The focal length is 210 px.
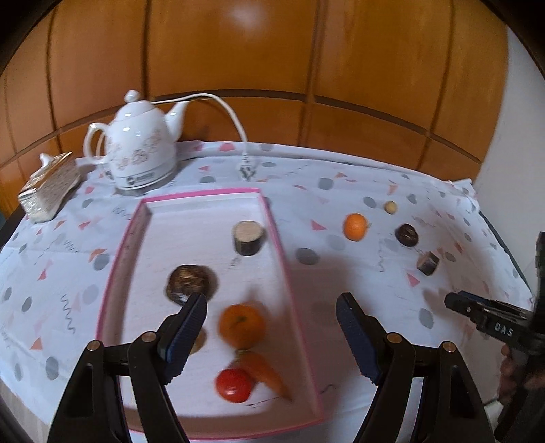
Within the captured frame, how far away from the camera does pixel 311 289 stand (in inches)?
8.86

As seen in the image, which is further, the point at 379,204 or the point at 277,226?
the point at 379,204

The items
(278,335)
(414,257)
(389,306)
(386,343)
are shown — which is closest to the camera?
(386,343)

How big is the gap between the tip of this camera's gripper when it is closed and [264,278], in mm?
100

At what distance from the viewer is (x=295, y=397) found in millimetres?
140

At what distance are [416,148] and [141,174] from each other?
70.0 cm

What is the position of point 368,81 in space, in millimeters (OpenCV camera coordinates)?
(231, -366, 350)

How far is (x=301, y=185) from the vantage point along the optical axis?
37.5 centimetres

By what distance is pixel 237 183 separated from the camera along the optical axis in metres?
0.354

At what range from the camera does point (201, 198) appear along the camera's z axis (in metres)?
0.299

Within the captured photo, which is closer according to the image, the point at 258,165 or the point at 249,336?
the point at 249,336

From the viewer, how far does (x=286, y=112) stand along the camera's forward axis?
419 mm

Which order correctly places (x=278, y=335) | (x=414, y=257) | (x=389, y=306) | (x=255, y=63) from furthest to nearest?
1. (x=255, y=63)
2. (x=414, y=257)
3. (x=389, y=306)
4. (x=278, y=335)

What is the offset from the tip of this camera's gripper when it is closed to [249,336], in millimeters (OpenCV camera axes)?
(-17, 45, 24)

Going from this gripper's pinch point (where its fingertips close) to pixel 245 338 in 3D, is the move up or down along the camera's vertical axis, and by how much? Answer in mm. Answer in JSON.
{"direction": "down", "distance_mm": 46}

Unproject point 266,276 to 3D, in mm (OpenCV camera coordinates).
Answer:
(-4, 44, 232)

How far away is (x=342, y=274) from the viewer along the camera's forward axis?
0.246m

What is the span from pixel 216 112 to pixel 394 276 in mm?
475

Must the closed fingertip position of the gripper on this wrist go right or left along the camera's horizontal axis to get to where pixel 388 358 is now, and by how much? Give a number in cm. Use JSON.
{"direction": "right", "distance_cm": 4.6}

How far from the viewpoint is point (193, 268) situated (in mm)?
202

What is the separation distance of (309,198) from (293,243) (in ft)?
0.384

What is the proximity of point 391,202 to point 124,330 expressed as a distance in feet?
1.537

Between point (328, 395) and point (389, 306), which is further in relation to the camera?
point (389, 306)

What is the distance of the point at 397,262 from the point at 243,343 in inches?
9.80

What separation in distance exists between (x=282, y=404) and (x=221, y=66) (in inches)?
21.73

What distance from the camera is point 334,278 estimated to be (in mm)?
240

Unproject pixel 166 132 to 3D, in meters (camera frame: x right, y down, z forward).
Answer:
(-0.194, -0.196, 0.322)
